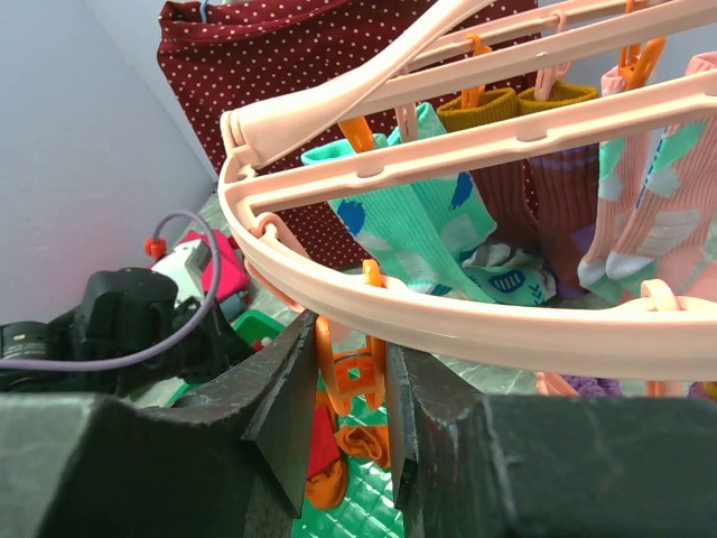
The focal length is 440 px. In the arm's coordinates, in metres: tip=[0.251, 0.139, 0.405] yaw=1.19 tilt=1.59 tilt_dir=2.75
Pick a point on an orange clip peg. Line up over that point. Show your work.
Orange clip peg: at (366, 359)
Spot straight below the gripper: (351, 321)
Offset right in the picture ≈ 0.005 m
Offset up in the picture ≈ -0.014 m
Picture right, in the arm's axes = (cos(yaw), sin(yaw)) = (cos(1.19), sin(1.19)) = (0.372, 0.928)
Picture up, in the arm's axes = (-sin(yaw), cos(yaw)) = (-0.928, 0.372)
Move = offset right · picture right + offset up · picture up = 0.005 · (0.372, 0.928) + (-0.014) · (-0.928, 0.372) = (0.015, -0.001) m
Goal = tip + move = (0.251, 0.139) + (0.015, -0.001) = (0.266, 0.138) m
Distance to move = √(0.015² + (-0.001)²) = 0.015 m
Already lined up (within 0.02 m)? 0.015 < 0.02, so yes
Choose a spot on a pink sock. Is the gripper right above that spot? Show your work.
Pink sock: at (623, 156)
Spot straight below the gripper: (351, 321)
Offset right in the picture ≈ 0.180 m
Offset up in the picture ≈ 0.232 m
Picture right, in the arm's axes = (cos(yaw), sin(yaw)) = (cos(1.19), sin(1.19)) = (0.372, 0.928)
Picture up, in the arm's axes = (-sin(yaw), cos(yaw)) = (-0.928, 0.372)
Move = offset right · picture right + offset up · picture up = 0.180 · (0.372, 0.928) + 0.232 · (-0.928, 0.372) = (-0.148, 0.253) m
Goal = tip + move = (0.251, 0.139) + (-0.148, 0.253) = (0.103, 0.392) m
Distance to move = √((-0.148)² + 0.253²) = 0.293 m
Lined up (within 0.02 m)? 0.293 ≥ 0.02, so no
